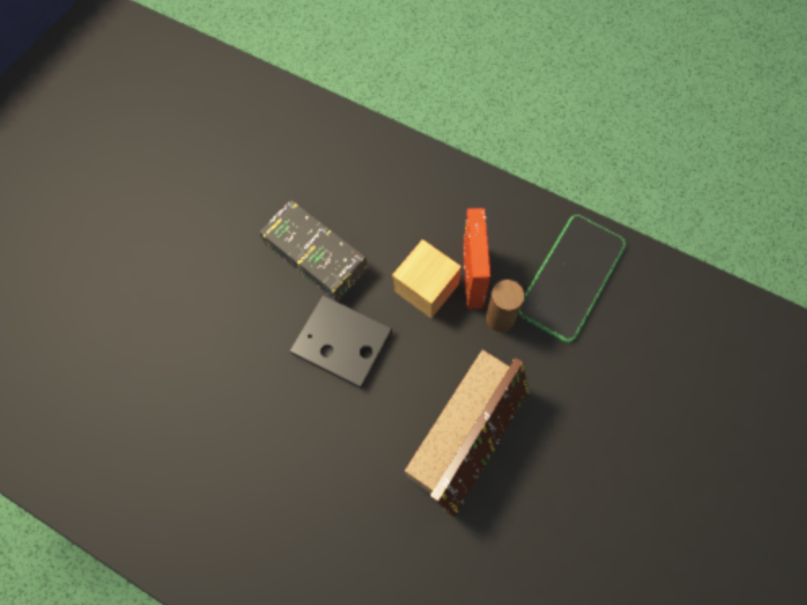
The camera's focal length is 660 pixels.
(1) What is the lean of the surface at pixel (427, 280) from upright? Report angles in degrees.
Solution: 90
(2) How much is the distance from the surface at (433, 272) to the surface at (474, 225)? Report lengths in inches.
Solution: 2.8
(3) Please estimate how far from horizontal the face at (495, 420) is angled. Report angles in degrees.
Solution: 75
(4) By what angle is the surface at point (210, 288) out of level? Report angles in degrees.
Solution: 0
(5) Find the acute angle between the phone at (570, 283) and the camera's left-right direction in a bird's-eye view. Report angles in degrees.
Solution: 57
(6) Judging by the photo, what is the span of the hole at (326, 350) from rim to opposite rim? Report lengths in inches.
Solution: 0.6
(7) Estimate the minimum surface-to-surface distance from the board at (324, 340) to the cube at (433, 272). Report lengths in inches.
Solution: 1.5
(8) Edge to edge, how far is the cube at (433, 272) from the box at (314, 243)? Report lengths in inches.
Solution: 1.7
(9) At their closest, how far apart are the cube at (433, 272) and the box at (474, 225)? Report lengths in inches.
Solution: 0.3
